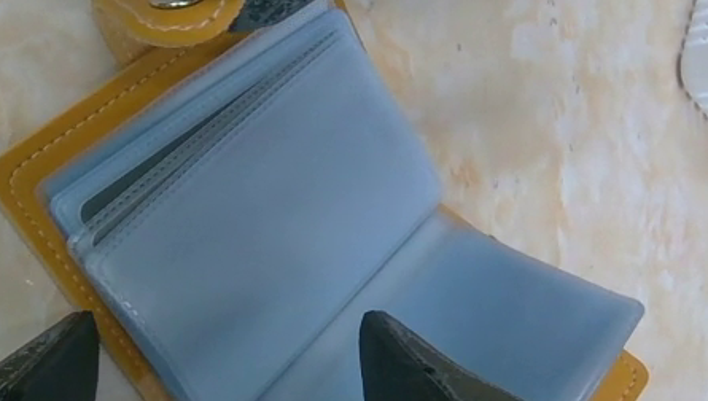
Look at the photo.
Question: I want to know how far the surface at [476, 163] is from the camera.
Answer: 23.6 centimeters

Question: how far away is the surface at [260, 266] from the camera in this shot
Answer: 16.1 centimeters

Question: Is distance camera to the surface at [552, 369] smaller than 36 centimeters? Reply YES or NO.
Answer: YES

